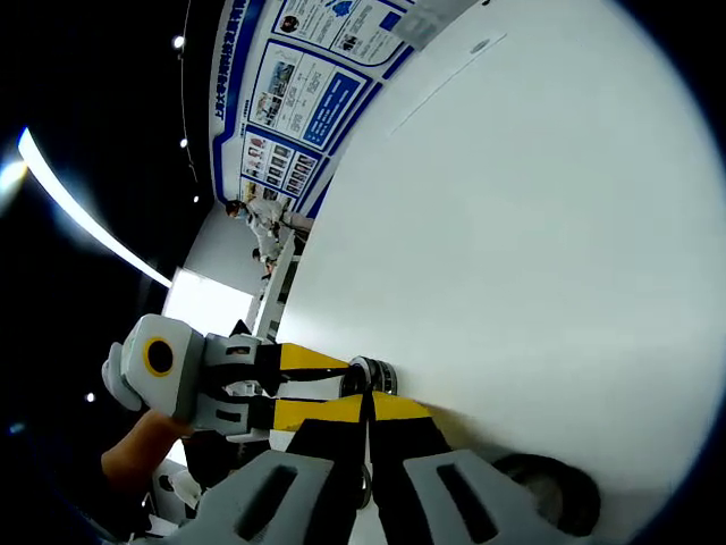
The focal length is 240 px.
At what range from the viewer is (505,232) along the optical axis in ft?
0.326

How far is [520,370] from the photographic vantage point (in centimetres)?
7.0

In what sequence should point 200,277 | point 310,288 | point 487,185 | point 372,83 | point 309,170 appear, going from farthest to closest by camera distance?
1. point 200,277
2. point 309,170
3. point 372,83
4. point 310,288
5. point 487,185

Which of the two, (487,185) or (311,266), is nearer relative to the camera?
(487,185)

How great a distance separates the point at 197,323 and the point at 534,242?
4381mm

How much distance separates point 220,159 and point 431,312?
373.0cm

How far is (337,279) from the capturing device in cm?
30.4

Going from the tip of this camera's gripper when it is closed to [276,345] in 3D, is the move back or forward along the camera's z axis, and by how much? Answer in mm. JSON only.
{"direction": "forward", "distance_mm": 25}

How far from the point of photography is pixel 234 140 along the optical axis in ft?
7.518

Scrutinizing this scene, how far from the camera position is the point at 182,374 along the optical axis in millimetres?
113

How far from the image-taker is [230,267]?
3.713 meters

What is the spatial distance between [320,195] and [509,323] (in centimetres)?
345.3

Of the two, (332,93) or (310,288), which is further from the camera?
(332,93)

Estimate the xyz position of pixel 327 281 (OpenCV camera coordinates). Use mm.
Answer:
(-59, -1, 346)

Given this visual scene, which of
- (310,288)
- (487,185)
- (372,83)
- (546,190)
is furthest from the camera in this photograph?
(372,83)

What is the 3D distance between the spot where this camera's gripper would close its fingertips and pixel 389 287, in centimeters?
8.0

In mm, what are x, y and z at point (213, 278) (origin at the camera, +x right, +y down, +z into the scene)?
(-2666, -46, 3546)

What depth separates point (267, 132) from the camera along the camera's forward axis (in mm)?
2188

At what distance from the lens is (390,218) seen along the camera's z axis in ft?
0.743

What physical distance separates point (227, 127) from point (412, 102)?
2.935 m

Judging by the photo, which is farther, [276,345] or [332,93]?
[332,93]

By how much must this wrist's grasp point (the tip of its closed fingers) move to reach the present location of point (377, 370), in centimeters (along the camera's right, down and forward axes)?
(0.1, -1.1, 0.4)

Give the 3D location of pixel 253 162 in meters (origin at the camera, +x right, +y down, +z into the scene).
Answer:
(-1.542, -1.601, 2.692)

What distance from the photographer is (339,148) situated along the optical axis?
235.5 cm

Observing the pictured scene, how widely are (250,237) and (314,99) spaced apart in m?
2.878

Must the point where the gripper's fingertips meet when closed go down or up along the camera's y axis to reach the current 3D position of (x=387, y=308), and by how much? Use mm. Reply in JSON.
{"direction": "up", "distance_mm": 42}

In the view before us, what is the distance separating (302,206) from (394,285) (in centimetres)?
370.2
